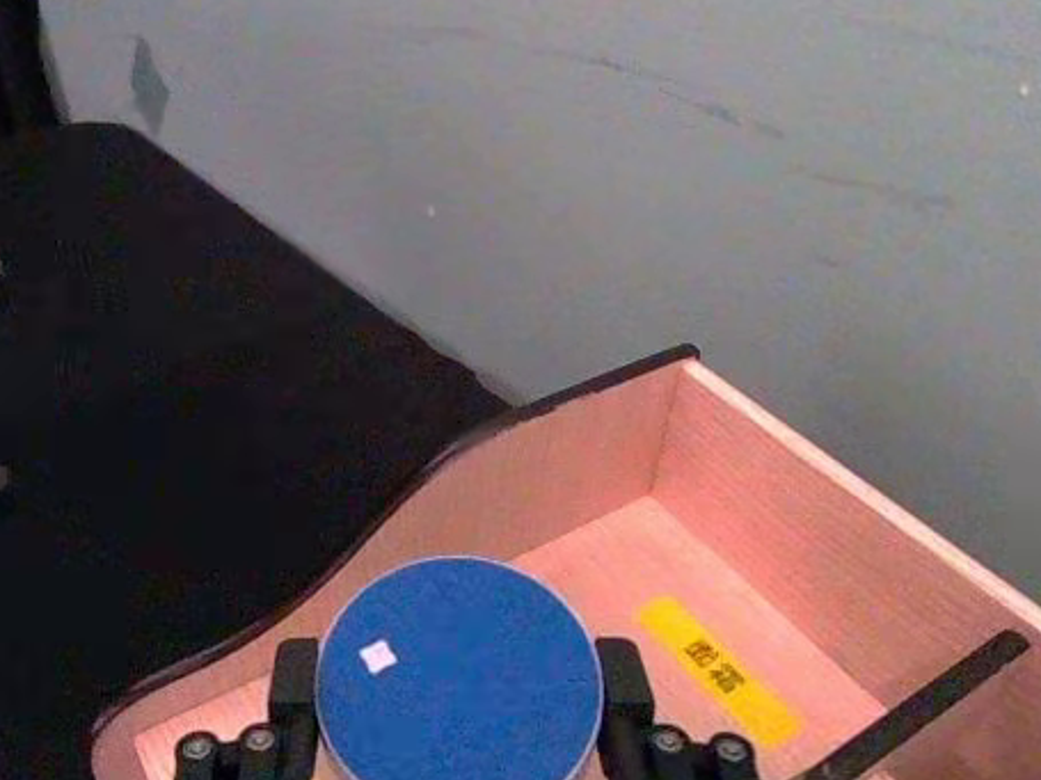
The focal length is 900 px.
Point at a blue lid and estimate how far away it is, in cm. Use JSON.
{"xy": [458, 694], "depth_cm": 14.5}
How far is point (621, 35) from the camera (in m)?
0.32
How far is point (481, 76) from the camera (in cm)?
39.0
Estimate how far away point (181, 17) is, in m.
0.59
